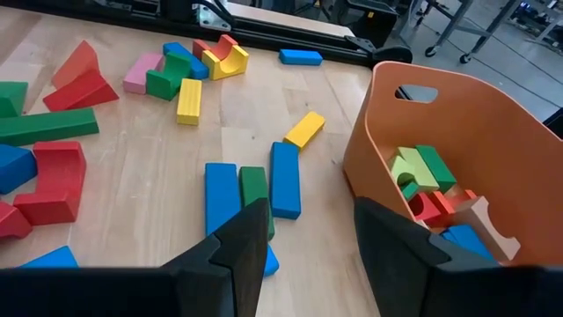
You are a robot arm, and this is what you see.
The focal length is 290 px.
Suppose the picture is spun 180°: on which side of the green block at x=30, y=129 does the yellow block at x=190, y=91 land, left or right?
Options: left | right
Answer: left
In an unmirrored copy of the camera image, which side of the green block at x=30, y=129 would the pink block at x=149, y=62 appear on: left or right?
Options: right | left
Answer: right
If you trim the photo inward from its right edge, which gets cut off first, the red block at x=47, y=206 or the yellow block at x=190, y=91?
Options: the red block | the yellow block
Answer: the yellow block
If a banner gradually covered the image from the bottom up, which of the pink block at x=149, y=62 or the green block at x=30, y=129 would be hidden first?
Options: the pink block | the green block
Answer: the green block
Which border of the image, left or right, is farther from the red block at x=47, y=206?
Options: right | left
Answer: right
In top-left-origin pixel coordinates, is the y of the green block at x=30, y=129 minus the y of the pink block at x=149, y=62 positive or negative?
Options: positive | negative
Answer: positive
